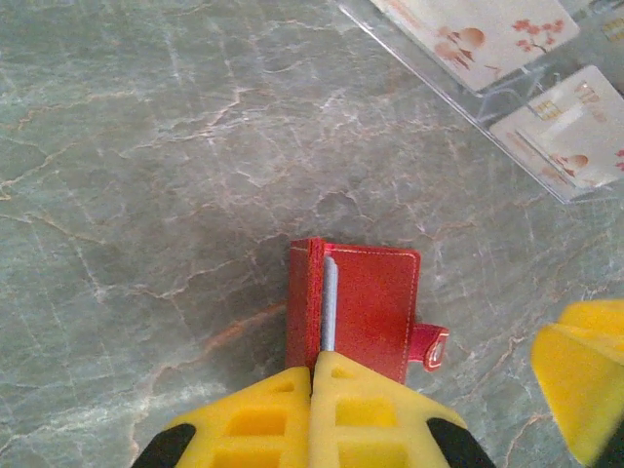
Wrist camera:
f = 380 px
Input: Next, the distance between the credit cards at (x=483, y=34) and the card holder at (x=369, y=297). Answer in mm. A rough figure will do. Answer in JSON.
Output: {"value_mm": 137}
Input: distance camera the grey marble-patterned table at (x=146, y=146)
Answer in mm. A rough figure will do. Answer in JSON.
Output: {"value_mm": 153}
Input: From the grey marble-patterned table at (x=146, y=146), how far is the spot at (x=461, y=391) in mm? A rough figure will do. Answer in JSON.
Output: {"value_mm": 224}
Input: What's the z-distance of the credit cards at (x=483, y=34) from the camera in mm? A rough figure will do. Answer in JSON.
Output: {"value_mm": 180}
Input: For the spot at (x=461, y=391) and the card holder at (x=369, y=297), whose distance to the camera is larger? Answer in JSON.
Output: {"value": "spot at (x=461, y=391)"}
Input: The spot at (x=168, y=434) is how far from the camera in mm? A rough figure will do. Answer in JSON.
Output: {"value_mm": 60}
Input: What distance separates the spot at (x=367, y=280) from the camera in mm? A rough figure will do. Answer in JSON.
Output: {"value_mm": 191}
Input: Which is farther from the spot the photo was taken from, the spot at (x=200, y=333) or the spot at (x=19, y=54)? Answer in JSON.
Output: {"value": "spot at (x=200, y=333)"}
